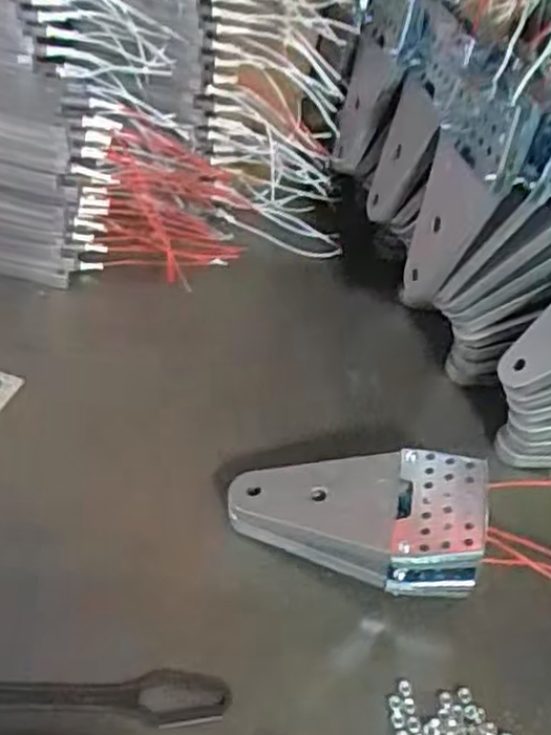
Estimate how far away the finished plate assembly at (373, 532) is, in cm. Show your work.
Endpoints: (228, 512), (488, 521)
Actual span ≈ 14.0 cm
Span in the image = √((488 − 228)² + (521 − 512)²) = 260 px
Focal length ≈ 770 px
Depth = focal length × actual span ÷ span in the image = 770 × 14.0 ÷ 260 = 41.5 cm
